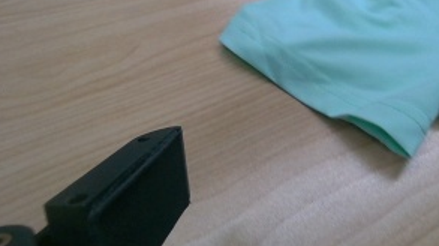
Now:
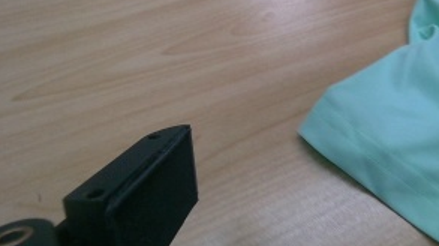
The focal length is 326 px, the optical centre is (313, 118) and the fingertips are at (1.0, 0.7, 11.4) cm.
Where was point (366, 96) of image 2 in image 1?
[275, 12]
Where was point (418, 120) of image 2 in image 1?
[315, 29]
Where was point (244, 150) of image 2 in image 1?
[174, 55]
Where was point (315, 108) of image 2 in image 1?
[231, 20]
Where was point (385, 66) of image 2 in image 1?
out of view
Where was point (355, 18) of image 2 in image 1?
out of view
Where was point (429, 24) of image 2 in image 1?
out of view
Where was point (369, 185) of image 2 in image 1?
[268, 74]
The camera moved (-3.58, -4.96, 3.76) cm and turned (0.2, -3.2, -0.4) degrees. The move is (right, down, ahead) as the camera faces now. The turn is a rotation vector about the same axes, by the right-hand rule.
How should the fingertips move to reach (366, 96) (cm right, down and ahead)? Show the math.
Same point in image 1: (275, 12)
Lens distortion: small
With the camera's turn undone = (275, 12) rotated by (-0.2, 3.2, 0.4) degrees = (294, 14)
Parallax in y = 14 - 96 = -82 px
Pixels from centre = 14 - 118 = -104 px
Depth = (focal length * move down - pixels from centre * move ahead) / parallax = (326 * (-4.96) - (-104) * 3.76) / (-82) = (-1616.96 - (-391.04)) / (-82) = -1225.92 / (-82) = 15.0 cm
Right of the camera = (x - centre x) * depth / focal length = (366 - 313) * 15.0 / 326 = 2.4 cm
Down from the camera = (y - centre y) * depth / focal length = (96 - 118) * 15.0 / 326 = -1.0 cm
From the fingertips = (right, down, depth) - fingertips = (2.4, -1.0, 15.0) - (1.0, 0.7, 11.4) = (1.4, -1.7, 3.6) cm
Between the fingers? no
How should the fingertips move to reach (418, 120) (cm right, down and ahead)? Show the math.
Same point in image 1: (315, 29)
Lens distortion: small
With the camera's turn undone = (315, 29) rotated by (-0.2, 3.2, 0.4) degrees = (334, 30)
Parallax in y = 30 - 120 = -90 px
Pixels from centre = 30 - 118 = -88 px
Depth = (focal length * move down - pixels from centre * move ahead) / parallax = (326 * (-4.96) - (-88) * 3.76) / (-90) = (-1616.96 - (-330.88)) / (-90) = -1286.08 / (-90) = 14.3 cm
Right of the camera = (x - centre x) * depth / focal length = (418 - 313) * 14.3 / 326 = 4.6 cm
Down from the camera = (y - centre y) * depth / focal length = (120 - 118) * 14.3 / 326 = 0.1 cm
From the fingertips = (right, down, depth) - fingertips = (4.6, 0.1, 14.3) - (1.0, 0.7, 11.4) = (3.6, -0.6, 2.9) cm
Between the fingers? no
